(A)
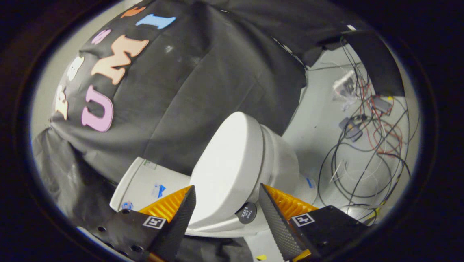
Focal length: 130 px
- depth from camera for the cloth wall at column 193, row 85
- 66.8 cm
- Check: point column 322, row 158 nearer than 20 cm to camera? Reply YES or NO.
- NO
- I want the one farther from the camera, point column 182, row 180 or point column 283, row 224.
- Point column 182, row 180
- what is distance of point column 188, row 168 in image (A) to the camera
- 74.6 cm
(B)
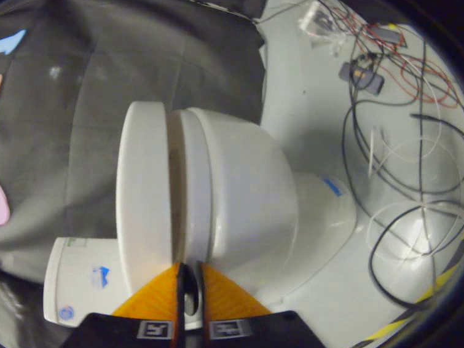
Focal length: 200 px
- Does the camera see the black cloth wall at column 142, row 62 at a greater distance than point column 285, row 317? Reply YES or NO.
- YES
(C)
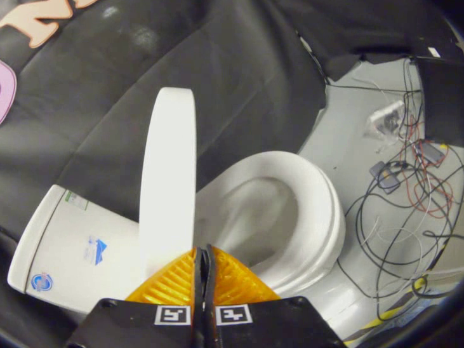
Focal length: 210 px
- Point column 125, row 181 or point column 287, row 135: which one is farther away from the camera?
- Point column 287, row 135
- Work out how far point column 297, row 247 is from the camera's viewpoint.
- 26.5 cm
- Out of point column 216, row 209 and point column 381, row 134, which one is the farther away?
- Point column 381, row 134
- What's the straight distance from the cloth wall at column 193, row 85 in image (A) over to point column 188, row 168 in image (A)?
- 54.4 cm
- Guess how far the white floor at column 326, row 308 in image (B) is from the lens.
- 34.3 cm
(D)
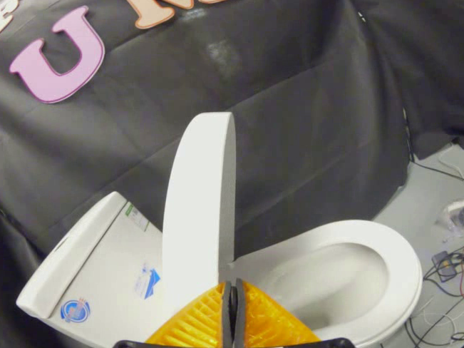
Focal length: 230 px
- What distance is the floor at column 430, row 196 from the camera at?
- 71.6 cm
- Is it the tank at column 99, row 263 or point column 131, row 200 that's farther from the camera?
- Point column 131, row 200
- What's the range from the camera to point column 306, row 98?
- 69.7 cm
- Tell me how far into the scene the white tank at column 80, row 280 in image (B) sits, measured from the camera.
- 31.3 cm
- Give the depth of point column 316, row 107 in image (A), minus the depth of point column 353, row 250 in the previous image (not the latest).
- 14.6 cm
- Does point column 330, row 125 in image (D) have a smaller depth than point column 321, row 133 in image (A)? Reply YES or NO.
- NO
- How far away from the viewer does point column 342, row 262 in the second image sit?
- 36.4 cm
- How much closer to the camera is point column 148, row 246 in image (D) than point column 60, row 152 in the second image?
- 7.8 cm
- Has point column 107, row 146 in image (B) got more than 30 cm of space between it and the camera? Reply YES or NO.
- YES
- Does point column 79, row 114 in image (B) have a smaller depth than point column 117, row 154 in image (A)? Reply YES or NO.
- YES
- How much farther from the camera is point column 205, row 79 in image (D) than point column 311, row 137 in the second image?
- 8.1 cm
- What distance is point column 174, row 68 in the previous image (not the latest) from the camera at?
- 57.6 cm
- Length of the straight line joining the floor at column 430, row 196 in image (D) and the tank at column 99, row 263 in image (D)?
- 113.0 cm
